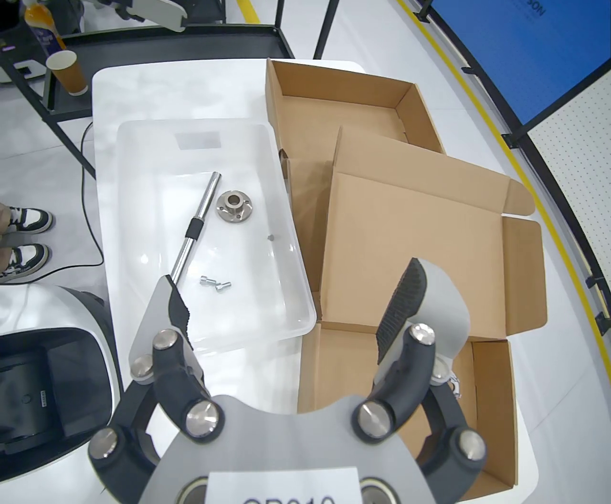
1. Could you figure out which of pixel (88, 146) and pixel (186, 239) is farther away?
pixel (88, 146)
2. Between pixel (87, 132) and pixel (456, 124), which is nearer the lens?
pixel (87, 132)
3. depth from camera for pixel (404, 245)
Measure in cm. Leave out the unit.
32.2
